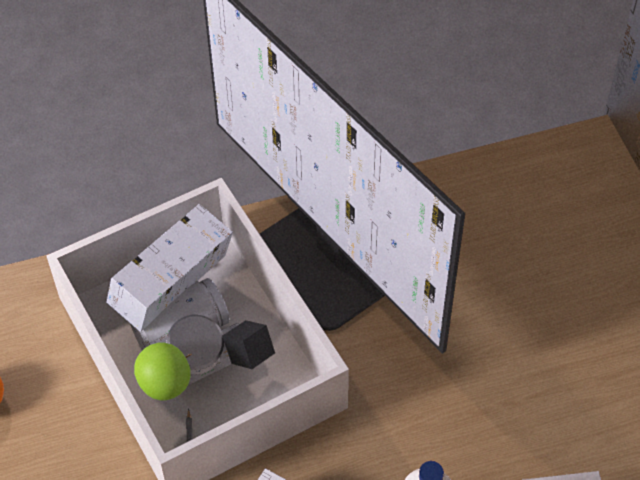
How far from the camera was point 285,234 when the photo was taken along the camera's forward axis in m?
2.21

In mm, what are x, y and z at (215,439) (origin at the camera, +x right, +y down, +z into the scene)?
(-146, 279, 1883)

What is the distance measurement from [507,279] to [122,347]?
0.62m

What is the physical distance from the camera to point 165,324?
6.643 feet

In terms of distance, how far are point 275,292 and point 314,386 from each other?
8.57 inches

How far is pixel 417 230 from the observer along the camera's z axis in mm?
1821

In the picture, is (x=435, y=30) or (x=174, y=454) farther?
(x=435, y=30)

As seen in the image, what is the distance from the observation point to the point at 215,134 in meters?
3.44

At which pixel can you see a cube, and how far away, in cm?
(248, 344), 197.0 cm

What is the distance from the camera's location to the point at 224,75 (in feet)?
6.85

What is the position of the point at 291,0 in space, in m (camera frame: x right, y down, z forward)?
(-0.079, -0.660, 3.706)

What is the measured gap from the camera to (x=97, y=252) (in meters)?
2.09

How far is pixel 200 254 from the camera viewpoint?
2023 mm

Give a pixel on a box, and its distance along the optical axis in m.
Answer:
(169, 267), 1.998 m

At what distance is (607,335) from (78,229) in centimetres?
157.1

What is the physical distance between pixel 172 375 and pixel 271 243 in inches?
14.53

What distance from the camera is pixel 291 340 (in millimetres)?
2099

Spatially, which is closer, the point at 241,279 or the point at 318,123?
the point at 318,123

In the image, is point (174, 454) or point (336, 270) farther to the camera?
point (336, 270)
